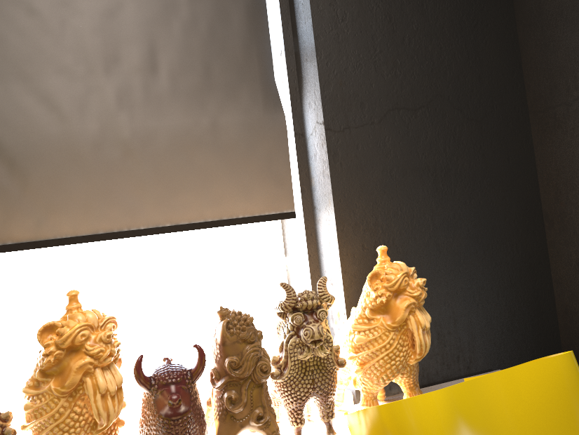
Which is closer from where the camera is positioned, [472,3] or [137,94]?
[137,94]

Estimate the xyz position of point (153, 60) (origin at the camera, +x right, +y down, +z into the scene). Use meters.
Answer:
(-0.58, -0.66, 2.57)

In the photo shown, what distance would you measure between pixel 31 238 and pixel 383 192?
1459mm

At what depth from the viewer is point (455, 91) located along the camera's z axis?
9.44 ft

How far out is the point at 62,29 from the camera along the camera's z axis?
2427mm

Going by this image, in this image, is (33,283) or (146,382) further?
(33,283)

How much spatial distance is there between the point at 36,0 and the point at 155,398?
1.61m

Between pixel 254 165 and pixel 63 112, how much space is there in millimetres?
830

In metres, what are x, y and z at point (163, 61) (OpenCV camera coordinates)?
(-0.54, -0.66, 2.58)

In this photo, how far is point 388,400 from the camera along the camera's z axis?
2.61m

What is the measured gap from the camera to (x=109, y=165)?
2482 millimetres

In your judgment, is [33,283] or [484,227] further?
[484,227]

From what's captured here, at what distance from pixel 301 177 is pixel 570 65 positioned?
4.26 ft

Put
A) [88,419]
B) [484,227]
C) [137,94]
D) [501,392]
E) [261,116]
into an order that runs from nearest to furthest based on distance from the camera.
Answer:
1. [501,392]
2. [88,419]
3. [137,94]
4. [261,116]
5. [484,227]

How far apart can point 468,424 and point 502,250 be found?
1.55 meters

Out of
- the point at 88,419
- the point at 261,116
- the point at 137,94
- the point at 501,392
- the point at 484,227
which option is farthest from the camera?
the point at 484,227

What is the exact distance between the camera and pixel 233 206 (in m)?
2.68

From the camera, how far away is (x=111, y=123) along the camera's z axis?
2.49 m

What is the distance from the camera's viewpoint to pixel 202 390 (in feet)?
9.51

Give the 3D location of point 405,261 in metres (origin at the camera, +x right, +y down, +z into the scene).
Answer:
(0.50, 0.19, 2.75)

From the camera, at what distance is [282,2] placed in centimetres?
279

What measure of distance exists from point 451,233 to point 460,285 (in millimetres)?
231

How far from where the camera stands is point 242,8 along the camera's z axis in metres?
2.72
